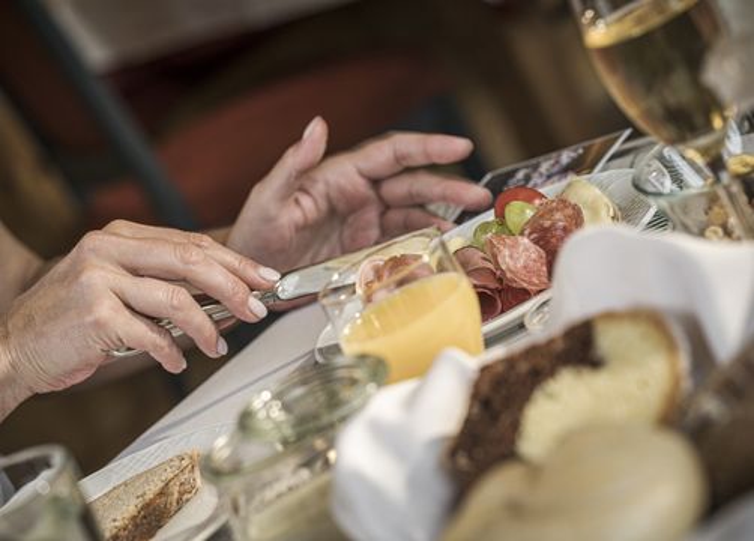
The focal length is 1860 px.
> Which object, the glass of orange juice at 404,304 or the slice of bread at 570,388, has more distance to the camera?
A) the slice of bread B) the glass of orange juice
B
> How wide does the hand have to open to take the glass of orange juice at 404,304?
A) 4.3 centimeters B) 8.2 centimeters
B
